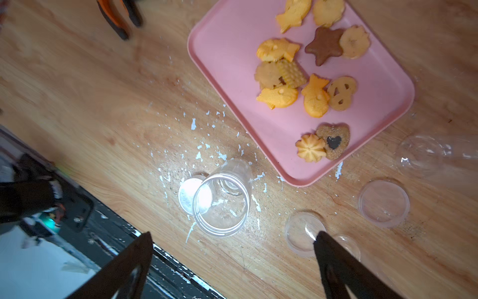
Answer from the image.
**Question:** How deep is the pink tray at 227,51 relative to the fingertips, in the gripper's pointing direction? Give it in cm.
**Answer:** Approx. 25.9 cm.

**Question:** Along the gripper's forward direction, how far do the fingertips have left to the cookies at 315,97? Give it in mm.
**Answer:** Approx. 193 mm.

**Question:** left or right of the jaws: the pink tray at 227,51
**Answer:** Left.

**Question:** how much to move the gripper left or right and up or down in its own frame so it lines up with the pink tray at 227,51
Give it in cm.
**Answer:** 1.4 cm to the left / 9.4 cm up.

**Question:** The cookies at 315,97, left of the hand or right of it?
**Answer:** Right.

